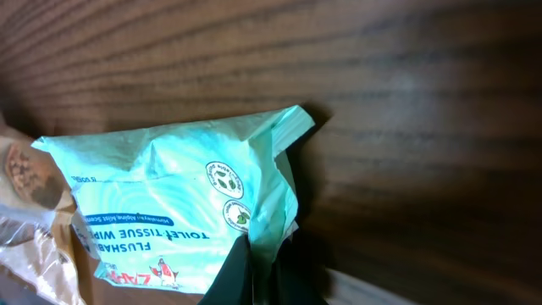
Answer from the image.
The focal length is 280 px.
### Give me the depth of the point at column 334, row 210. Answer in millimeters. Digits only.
86

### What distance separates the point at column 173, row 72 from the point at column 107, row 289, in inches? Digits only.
7.5

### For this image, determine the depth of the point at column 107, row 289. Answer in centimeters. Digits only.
20.9

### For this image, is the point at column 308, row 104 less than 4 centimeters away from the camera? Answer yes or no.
No.

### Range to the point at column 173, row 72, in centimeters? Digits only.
10.7

